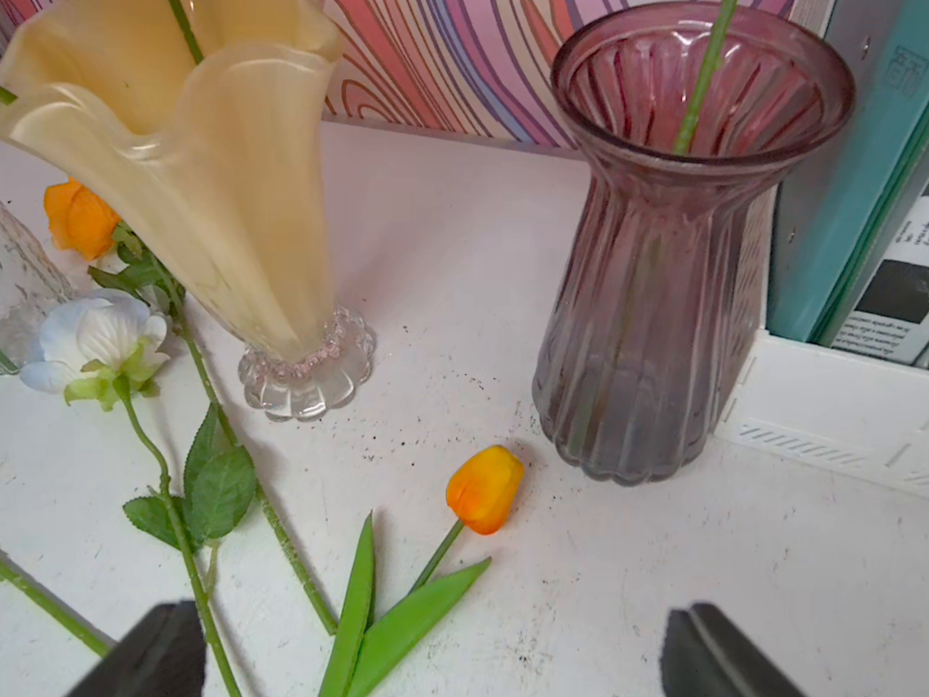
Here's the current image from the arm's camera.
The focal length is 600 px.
Query: If grasping right here misses the yellow vase, should the retry be further to the left or right in the camera view?
Result: left
Query: Pushed sideways the short way to the frame's border, which border does the yellow vase hit, left or right?
Result: left
